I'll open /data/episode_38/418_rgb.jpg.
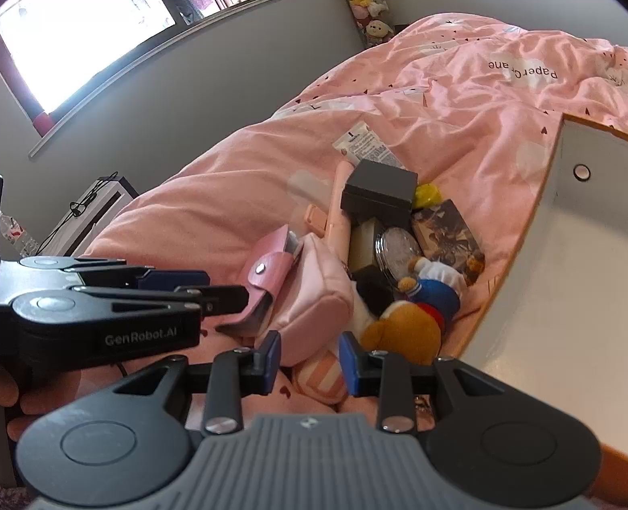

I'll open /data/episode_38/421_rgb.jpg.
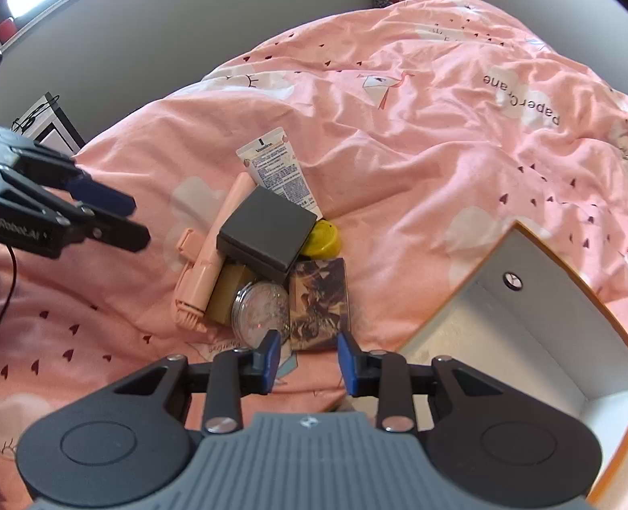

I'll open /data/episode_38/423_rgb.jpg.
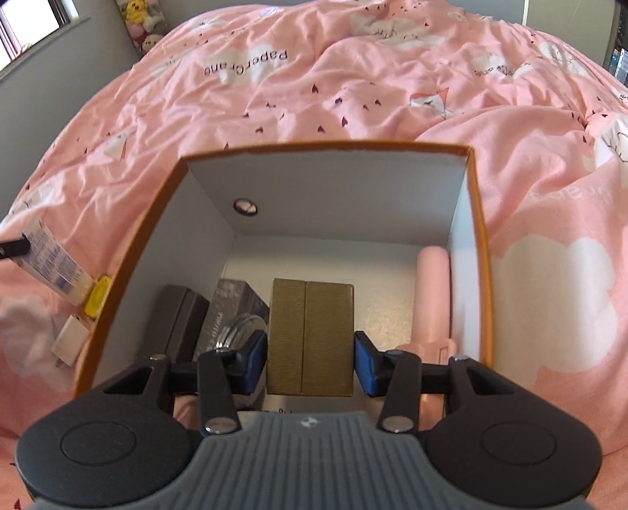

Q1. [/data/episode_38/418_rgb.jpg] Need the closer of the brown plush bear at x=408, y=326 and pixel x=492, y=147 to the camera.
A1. brown plush bear at x=408, y=326

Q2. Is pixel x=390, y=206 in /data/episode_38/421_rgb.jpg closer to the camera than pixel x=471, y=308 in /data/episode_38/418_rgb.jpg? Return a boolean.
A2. False

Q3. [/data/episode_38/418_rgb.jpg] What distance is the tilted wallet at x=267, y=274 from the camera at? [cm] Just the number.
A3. 24.5

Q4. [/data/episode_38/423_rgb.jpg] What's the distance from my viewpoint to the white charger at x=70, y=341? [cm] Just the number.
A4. 25.2

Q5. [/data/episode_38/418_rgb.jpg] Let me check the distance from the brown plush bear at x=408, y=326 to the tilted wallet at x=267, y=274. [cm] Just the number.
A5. 11.9

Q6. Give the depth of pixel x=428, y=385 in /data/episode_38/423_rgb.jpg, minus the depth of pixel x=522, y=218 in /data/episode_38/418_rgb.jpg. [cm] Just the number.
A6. -19.9

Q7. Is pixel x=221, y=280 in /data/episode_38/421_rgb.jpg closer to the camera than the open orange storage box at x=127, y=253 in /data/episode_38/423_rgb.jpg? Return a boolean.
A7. False

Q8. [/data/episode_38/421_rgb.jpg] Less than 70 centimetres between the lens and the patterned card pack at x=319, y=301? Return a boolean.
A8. True

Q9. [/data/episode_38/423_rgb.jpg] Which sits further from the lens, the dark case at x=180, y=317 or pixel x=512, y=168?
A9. pixel x=512, y=168

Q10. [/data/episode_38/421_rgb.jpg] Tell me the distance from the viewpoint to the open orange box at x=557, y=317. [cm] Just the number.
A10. 20.9

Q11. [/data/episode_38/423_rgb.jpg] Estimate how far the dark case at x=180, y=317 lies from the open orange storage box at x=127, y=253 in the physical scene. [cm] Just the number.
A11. 5.8

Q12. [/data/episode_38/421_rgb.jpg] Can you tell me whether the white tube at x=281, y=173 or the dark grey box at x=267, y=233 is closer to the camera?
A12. dark grey box

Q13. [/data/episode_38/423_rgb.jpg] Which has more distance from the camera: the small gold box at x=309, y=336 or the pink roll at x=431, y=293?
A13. pink roll

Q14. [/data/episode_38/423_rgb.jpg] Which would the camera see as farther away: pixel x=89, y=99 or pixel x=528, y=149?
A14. pixel x=89, y=99

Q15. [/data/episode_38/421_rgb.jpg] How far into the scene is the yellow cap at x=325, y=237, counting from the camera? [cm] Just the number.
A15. 32.1

